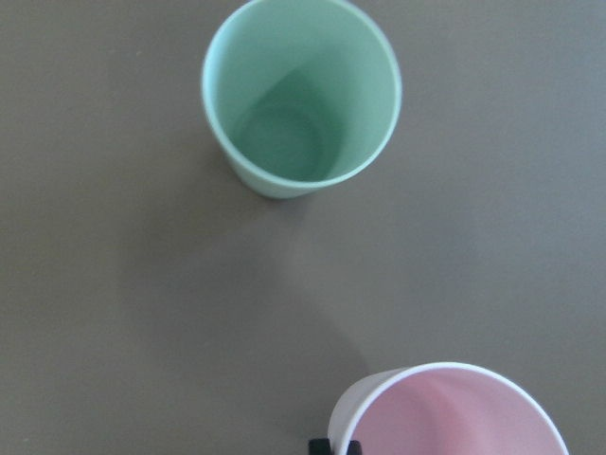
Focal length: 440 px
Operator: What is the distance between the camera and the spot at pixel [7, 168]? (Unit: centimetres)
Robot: 22.9 cm.
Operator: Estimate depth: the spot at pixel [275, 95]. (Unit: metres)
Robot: 0.237 m.
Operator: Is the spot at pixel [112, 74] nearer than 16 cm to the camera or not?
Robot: Nope.
